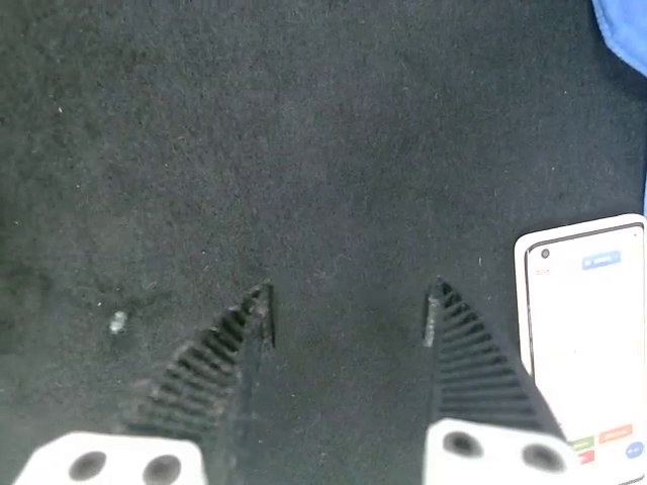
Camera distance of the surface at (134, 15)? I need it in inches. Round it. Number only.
7
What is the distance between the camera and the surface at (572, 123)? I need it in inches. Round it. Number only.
9
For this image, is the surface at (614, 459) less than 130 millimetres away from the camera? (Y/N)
N
